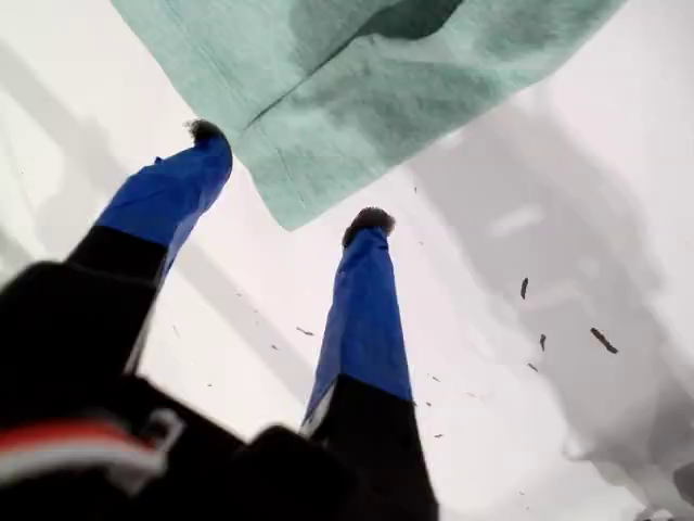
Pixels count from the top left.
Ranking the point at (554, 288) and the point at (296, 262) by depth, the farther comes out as the point at (296, 262).
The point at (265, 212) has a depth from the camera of 11.2 inches.
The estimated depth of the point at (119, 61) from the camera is 10.5 inches.
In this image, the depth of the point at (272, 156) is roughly 10.4 inches.
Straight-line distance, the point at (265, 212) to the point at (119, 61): 4.0 inches.
